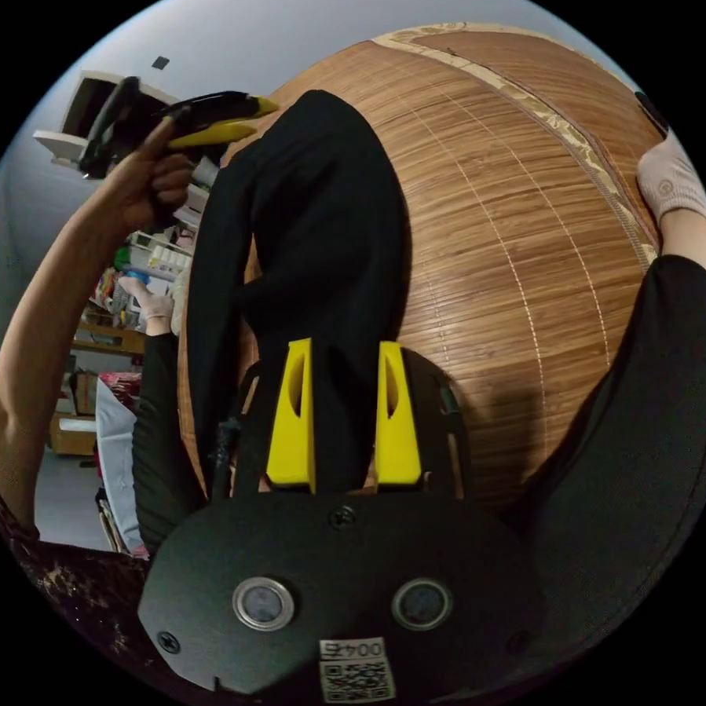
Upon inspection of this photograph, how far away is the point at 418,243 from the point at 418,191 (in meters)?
0.08

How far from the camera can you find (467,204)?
18.6cm

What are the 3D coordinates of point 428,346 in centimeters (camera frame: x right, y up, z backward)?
(7.2, 0.6, -20.4)

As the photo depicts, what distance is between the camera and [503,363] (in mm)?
167

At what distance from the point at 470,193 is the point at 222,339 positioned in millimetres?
423

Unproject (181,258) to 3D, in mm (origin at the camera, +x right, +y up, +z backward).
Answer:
(-2031, 1120, -1996)

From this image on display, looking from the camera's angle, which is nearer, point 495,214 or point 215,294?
point 495,214

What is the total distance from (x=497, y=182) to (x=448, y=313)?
0.17 meters

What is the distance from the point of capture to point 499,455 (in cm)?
16.2

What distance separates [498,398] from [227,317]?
1.347ft

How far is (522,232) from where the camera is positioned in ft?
0.51

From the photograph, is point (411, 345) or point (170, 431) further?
point (170, 431)

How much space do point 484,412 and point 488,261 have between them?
0.460 ft

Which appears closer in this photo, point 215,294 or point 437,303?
point 437,303

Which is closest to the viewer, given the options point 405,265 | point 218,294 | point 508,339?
point 508,339

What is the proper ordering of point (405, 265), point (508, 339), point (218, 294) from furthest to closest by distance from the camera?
point (218, 294)
point (405, 265)
point (508, 339)

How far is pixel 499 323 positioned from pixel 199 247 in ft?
2.05

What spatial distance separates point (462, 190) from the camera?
0.19 metres

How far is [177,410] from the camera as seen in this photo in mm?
528

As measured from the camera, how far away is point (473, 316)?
18.3cm

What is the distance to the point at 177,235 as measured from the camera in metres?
1.87

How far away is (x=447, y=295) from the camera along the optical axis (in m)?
0.20

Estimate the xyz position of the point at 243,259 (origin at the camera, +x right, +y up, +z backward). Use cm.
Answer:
(-20.9, 18.0, -37.0)
